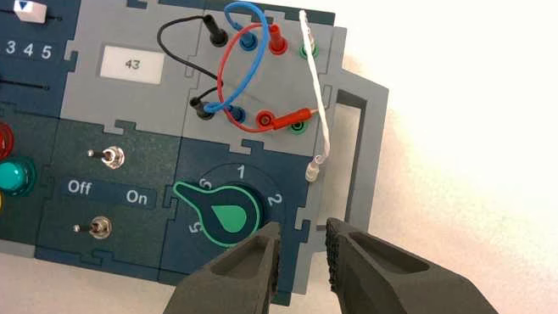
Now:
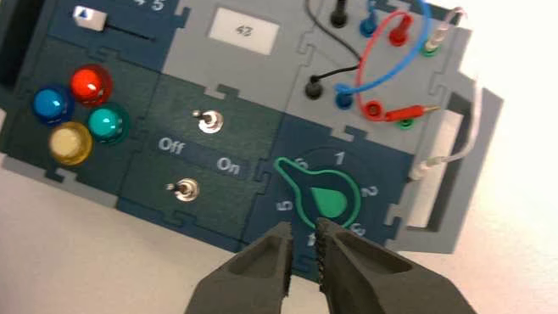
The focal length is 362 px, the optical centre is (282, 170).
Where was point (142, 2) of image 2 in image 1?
[30, 53]
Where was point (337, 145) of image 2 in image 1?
[236, 160]
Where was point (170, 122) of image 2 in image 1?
[75, 164]
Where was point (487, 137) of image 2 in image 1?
[378, 128]
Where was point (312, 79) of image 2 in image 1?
[193, 101]
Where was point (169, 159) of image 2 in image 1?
[79, 200]
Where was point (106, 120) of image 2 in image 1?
[12, 173]
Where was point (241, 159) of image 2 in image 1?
[147, 188]
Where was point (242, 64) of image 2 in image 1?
[135, 96]
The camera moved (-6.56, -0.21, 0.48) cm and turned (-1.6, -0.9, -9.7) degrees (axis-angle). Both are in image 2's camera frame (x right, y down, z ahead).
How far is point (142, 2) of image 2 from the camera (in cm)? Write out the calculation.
Same point in image 1: (30, 53)
Lens distortion: small
With the camera's turn undone = (30, 53) rotated by (1.6, 0.9, 9.7) degrees = (60, 3)
Shift in x = 60 - 142 = -82 px
Pixels from centre = 60 - 282 = -222 px
Depth = (focal length · move right - pixels from centre · move ahead) / shift = (362 · (-6.56) - (-222) · 0.48) / (-82) = (-2374.72 - (-106.56)) / (-82) = -2268.16 / (-82) = 27.7 cm
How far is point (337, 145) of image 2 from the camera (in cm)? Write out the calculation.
Same point in image 1: (236, 160)
Lens distortion: small
With the camera's turn undone = (236, 160) rotated by (1.6, 0.9, 9.7) degrees = (245, 143)
Shift in x = 245 - 337 = -92 px
Pixels from centre = 245 - 282 = -37 px
Depth = (focal length · move right - pixels from centre · move ahead) / shift = (362 · (-6.56) - (-37) · 0.48) / (-92) = (-2374.72 - (-17.76)) / (-92) = -2356.96 / (-92) = 25.6 cm
